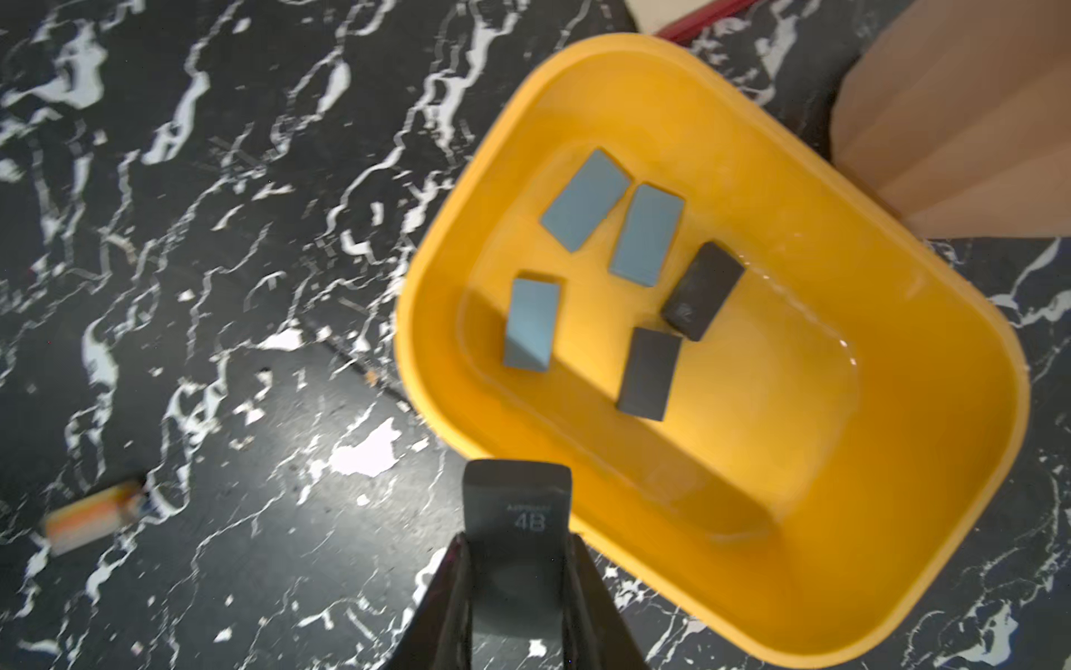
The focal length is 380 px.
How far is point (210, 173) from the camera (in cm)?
19.7
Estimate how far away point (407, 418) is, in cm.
20.9
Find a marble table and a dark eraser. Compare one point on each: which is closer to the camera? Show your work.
Marble table: at (173, 348), depth ≈ 20.2 cm
Dark eraser: at (517, 511), depth ≈ 8.5 cm
Compare the depths: 8.5 < 20.2
Closer: dark eraser
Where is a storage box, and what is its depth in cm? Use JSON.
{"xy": [898, 521], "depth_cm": 17.3}
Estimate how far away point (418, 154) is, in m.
0.200
